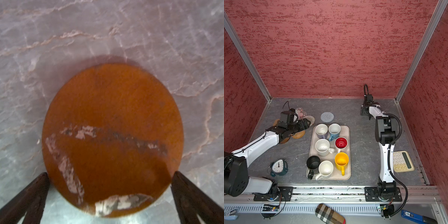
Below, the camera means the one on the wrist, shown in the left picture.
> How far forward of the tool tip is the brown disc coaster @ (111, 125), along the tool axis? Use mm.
Roughly 19 millimeters ahead of the tips.
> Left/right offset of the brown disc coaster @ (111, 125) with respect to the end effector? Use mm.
For the brown disc coaster @ (111, 125): 4 millimeters right.
